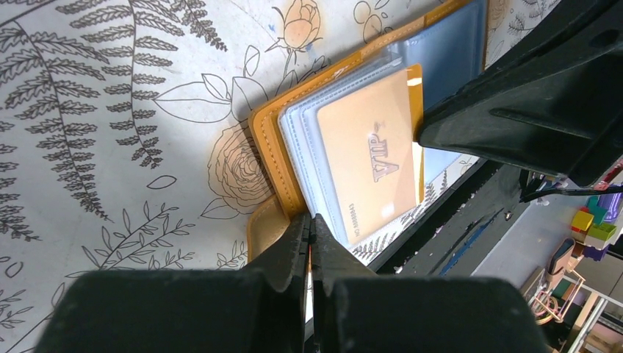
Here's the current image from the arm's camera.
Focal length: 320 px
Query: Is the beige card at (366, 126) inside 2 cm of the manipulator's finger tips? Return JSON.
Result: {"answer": false}
